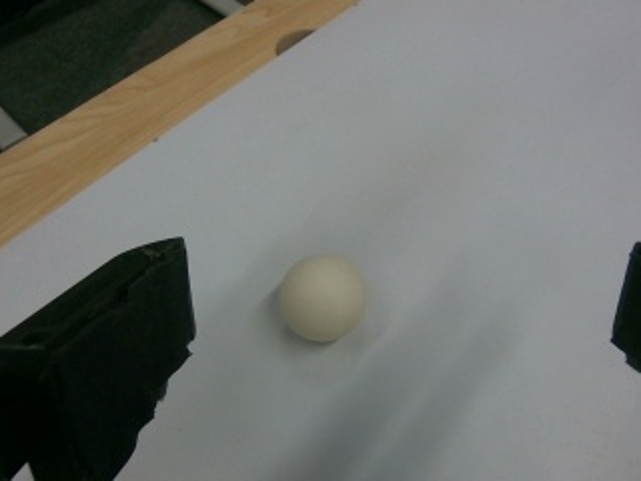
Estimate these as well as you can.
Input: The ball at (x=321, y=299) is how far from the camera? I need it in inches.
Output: 7.4 in.
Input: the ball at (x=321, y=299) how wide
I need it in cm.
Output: 4.0 cm.
